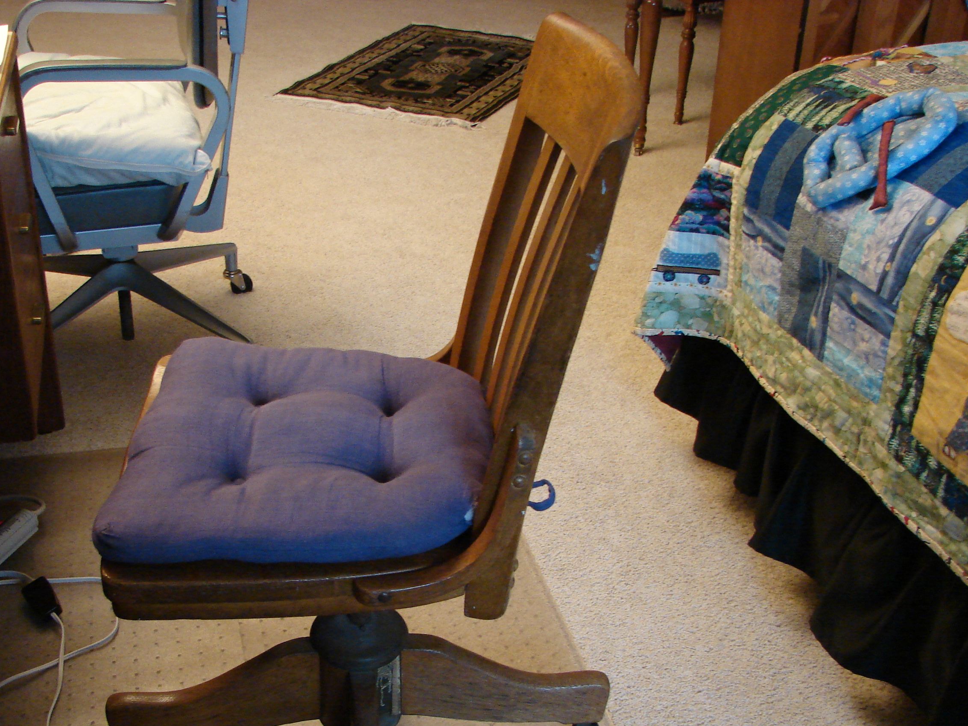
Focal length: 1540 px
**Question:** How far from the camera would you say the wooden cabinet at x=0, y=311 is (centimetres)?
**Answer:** 234.3 cm from the camera.

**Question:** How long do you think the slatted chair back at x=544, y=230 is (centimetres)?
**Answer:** Maybe 59.2 cm.

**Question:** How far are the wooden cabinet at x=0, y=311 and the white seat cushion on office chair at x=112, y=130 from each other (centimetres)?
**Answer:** 44.4 cm

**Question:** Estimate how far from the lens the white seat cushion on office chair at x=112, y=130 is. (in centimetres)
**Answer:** Estimated at 261.3 cm.

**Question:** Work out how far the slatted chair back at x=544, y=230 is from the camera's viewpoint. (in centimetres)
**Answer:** Roughly 183.4 cm from the viewpoint.

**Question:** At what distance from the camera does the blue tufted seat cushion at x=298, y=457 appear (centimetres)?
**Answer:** Somewhere near 183.2 cm.

